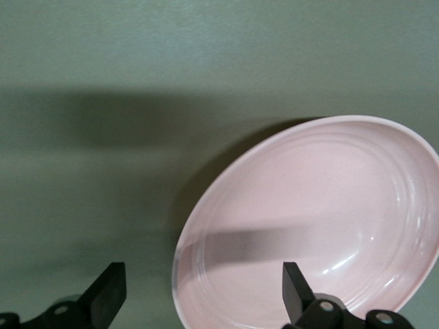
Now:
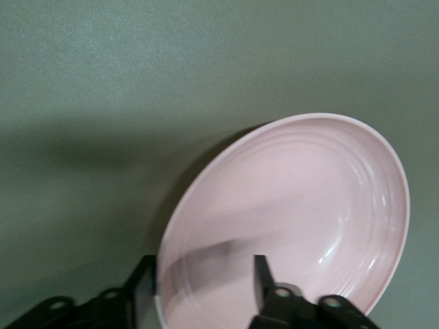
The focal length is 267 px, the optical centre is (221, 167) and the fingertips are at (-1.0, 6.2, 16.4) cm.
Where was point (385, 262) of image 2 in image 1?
[404, 284]
